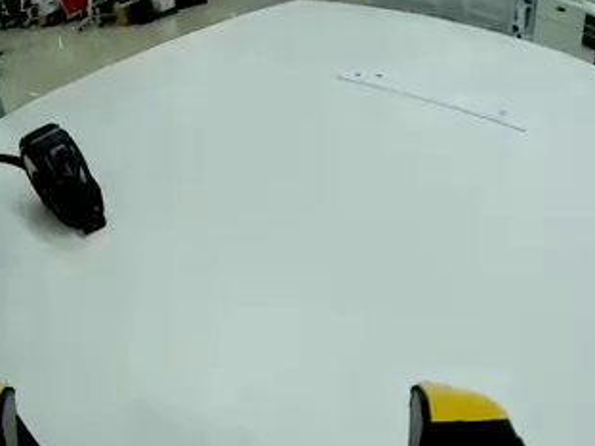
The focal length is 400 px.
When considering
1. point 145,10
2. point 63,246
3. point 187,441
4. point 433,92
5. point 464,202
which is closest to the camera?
point 187,441

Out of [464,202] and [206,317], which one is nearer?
[206,317]

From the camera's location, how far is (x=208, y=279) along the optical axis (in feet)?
0.966

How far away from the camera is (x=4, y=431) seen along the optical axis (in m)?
0.072

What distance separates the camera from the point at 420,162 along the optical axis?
16.33 inches

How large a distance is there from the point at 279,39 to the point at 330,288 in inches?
25.69

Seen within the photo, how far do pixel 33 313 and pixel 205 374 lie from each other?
14.8cm

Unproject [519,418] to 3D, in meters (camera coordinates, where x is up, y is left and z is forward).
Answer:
(-0.121, -0.147, 0.206)

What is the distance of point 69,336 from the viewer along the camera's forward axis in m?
0.246

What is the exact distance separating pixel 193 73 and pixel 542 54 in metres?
0.820

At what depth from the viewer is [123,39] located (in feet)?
11.731

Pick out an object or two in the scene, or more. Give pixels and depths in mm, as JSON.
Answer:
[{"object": "tape measure", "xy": [61, 172], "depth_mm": 305}]

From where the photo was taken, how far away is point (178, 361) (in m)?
0.240

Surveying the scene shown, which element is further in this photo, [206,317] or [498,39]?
[498,39]

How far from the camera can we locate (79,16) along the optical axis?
169.99 inches

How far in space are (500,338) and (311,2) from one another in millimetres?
1131

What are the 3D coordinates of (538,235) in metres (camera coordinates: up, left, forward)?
(-0.014, -0.229, 0.330)

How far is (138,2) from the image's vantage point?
4.020m
